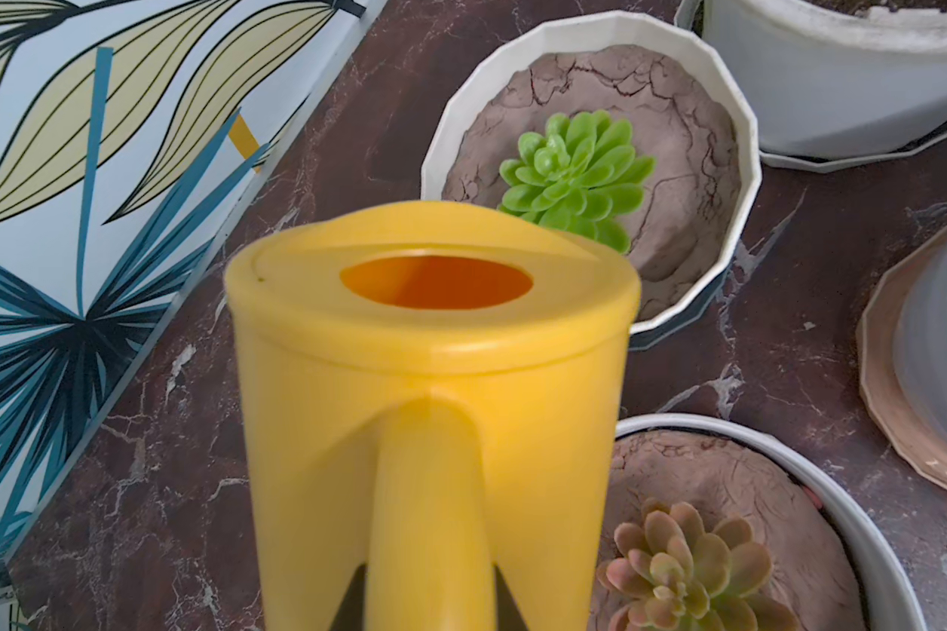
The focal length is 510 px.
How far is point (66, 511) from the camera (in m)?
0.489
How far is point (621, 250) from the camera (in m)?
0.216
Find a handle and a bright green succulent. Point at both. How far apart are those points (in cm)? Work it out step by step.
Handle: at (427, 575), depth ≈ 6.0 cm
Bright green succulent: at (578, 173), depth ≈ 21.1 cm
Offset in the image plane ≈ 10.1 cm
Depth offset = 21.1 - 6.0 = 15.1 cm
Distance = sqrt(offset in the image plane^2 + depth offset^2) = sqrt(10.1^2 + 15.1^2) = 18.2 cm
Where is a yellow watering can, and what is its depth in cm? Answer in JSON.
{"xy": [433, 324], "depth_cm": 8.3}
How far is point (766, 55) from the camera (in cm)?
20.7
